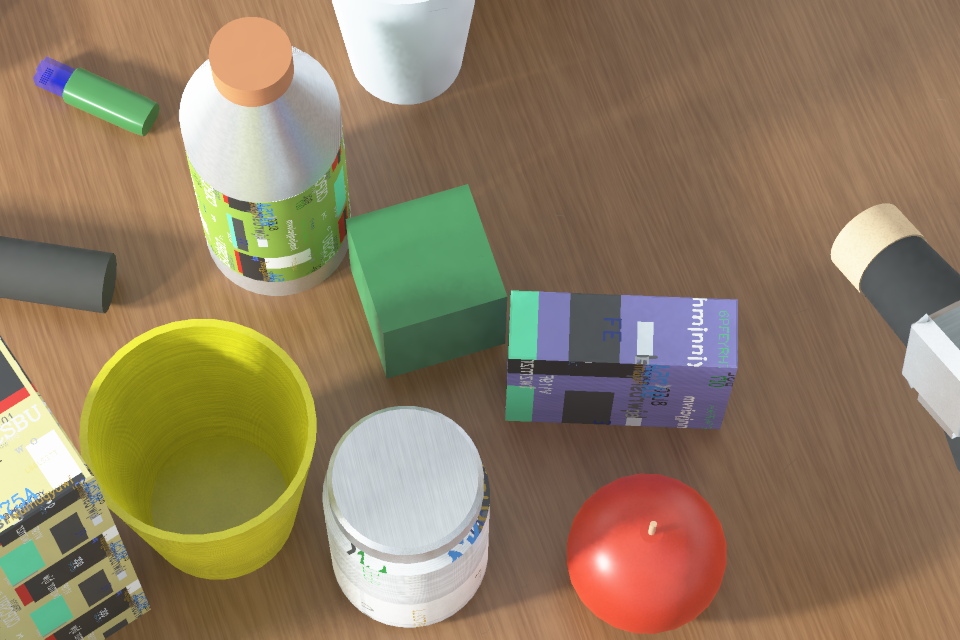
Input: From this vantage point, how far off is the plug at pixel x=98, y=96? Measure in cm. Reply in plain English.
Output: Maybe 106.9 cm.
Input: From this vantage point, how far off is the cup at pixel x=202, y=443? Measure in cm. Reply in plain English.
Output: Maybe 102.2 cm.
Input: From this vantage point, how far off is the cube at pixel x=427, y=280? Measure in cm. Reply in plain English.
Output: Maybe 99.8 cm.
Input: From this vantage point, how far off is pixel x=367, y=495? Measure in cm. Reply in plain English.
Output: Maybe 91.5 cm.
